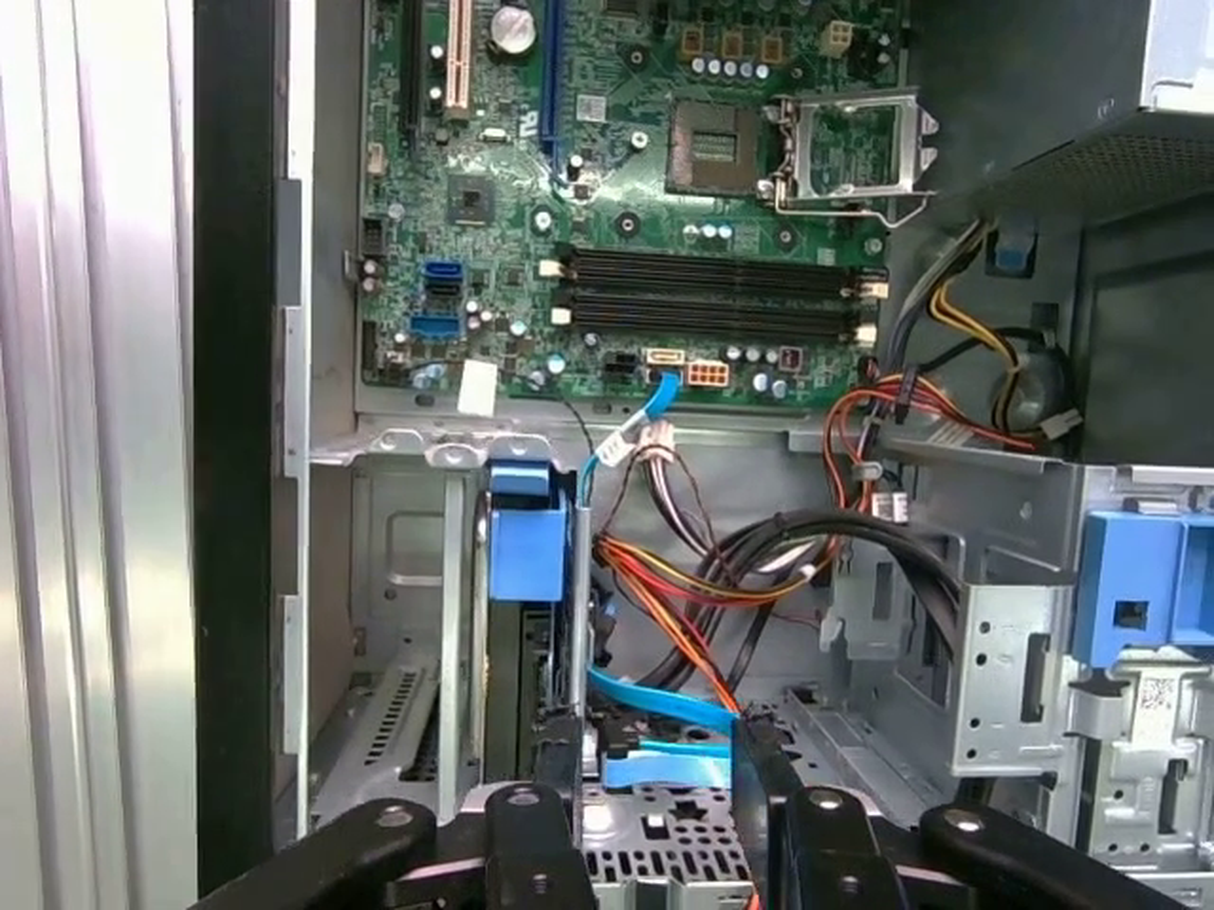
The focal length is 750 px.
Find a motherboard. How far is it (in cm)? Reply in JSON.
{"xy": [575, 226], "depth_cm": 34.7}
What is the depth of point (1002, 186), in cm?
30.1
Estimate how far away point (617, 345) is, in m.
0.355
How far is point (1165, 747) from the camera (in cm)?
23.8
